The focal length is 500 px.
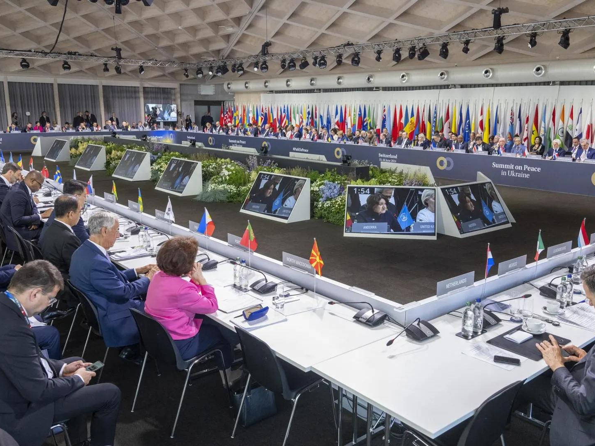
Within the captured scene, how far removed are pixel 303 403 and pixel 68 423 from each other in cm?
147

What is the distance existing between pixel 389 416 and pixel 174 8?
1860 centimetres

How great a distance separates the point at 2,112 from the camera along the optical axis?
82.1ft

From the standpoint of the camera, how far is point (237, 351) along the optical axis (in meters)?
3.85

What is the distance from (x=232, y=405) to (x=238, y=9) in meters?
17.4

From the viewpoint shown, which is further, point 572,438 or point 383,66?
point 383,66

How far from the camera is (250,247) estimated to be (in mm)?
4242

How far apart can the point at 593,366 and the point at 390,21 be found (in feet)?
48.4

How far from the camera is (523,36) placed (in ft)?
46.9

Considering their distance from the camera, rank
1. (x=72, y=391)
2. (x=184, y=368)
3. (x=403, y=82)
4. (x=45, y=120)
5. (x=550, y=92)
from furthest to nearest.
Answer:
(x=45, y=120), (x=403, y=82), (x=550, y=92), (x=184, y=368), (x=72, y=391)

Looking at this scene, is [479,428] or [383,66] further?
[383,66]

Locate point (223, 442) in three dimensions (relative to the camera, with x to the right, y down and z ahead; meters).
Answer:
(-0.46, 1.38, 3.14)

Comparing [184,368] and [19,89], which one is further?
[19,89]

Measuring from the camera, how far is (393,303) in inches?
129

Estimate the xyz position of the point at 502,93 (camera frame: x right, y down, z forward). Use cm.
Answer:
(703, -444, 1652)

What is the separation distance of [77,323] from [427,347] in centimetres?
372

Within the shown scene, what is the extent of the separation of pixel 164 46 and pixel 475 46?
14.1m

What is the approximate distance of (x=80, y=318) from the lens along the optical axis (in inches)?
205

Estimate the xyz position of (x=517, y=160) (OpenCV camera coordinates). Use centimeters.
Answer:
(547, -155, 1189)

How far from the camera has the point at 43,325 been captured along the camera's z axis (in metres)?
3.75

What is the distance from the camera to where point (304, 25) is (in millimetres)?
17674

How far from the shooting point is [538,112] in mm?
15579

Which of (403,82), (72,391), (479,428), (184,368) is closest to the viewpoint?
(479,428)
